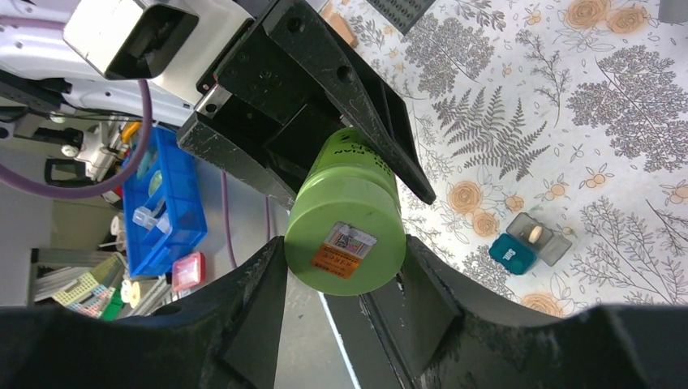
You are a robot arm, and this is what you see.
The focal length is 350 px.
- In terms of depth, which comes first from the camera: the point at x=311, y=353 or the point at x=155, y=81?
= point at x=155, y=81
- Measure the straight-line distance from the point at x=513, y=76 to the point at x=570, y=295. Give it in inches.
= 9.9
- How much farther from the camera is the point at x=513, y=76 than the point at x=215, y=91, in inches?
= 8.7
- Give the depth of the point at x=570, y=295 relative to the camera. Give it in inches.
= 13.3
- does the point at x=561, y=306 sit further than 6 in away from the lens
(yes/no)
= Yes.
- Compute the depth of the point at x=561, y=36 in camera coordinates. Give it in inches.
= 15.2
